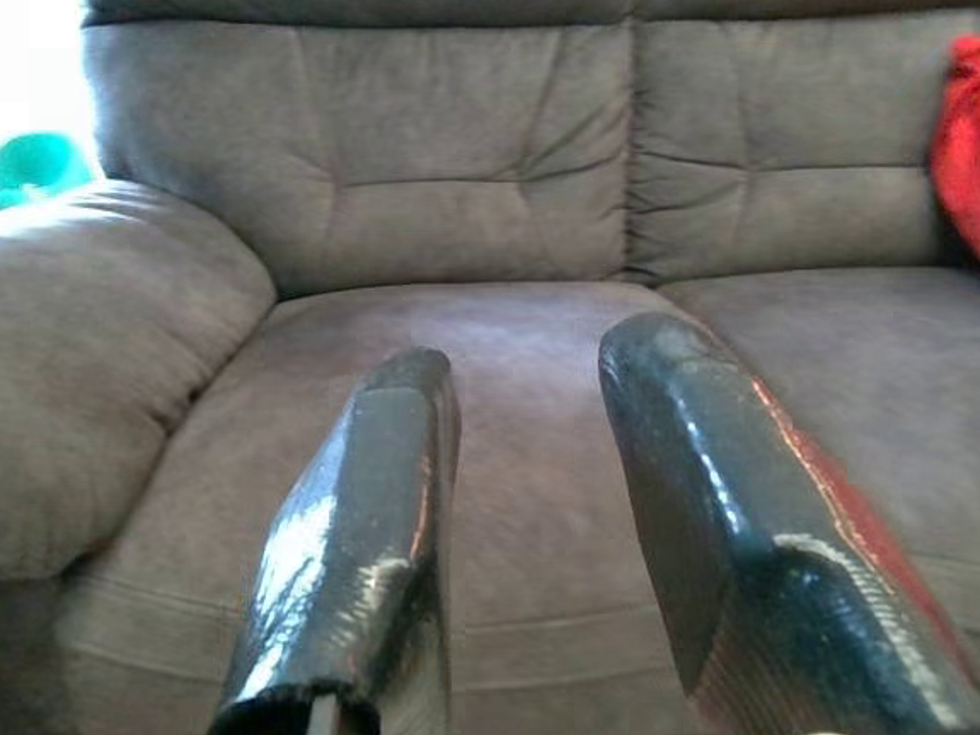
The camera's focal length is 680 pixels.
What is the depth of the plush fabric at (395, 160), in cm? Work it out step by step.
Real size ≈ 63.0 cm
Edges: (103, 158), (623, 162)
Apparent size = sqrt((623 - 103)^2 + (162 - 158)^2) = 520 px
Distance = focal length * real size / apparent size = 680 * 63.0 / 520 = 82.4 cm
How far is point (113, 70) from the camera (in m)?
0.789
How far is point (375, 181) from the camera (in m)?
0.809
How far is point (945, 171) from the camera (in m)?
0.830
